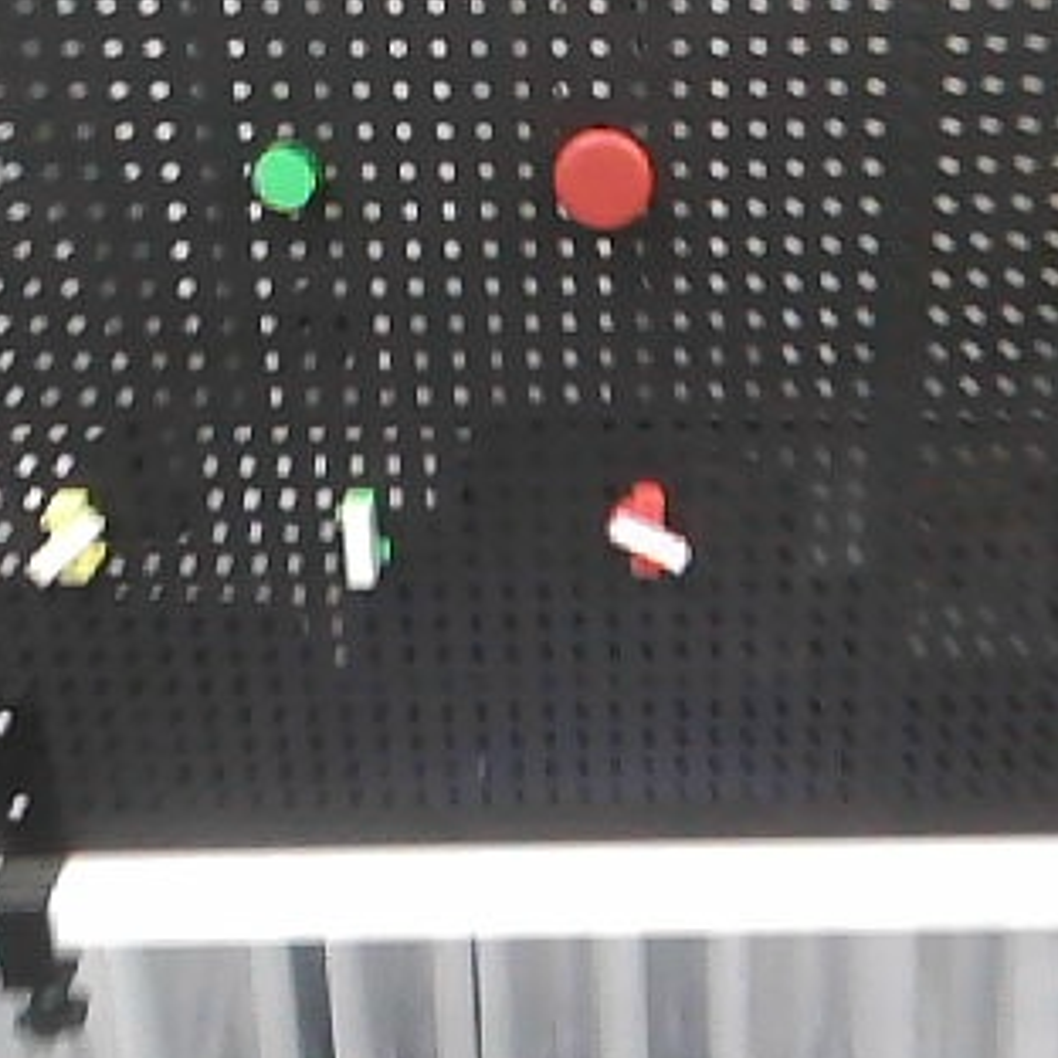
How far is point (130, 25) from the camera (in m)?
0.657
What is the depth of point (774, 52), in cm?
66.6
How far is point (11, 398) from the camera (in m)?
0.722
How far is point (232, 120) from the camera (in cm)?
67.2
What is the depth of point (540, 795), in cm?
81.8
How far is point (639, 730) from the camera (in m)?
0.801
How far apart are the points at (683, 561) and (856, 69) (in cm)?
22.3
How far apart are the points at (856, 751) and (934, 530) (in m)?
0.120
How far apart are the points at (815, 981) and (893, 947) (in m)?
0.146
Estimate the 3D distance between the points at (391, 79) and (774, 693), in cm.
32.4
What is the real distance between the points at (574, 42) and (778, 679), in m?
0.300
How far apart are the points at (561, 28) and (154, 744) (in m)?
0.381
